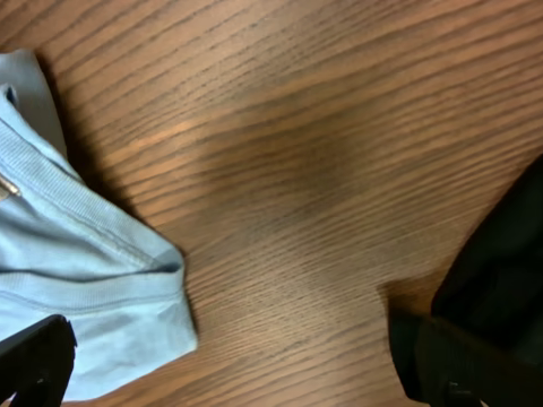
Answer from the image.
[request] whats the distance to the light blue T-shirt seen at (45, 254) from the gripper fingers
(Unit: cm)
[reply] 16.1
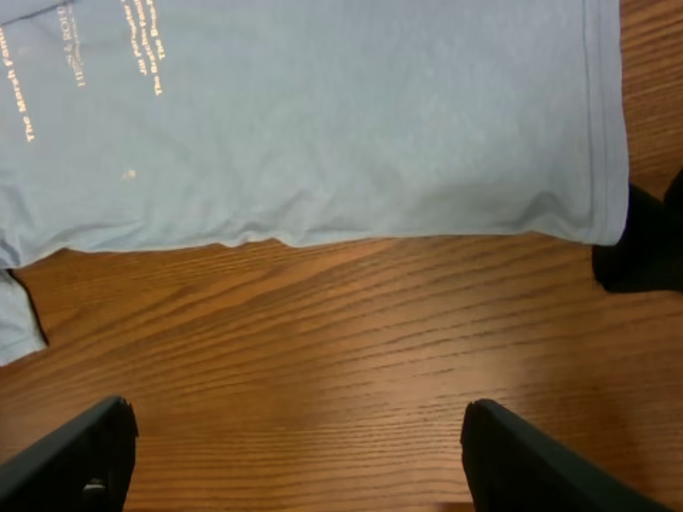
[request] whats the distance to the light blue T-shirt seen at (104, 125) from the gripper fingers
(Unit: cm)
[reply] 29.5
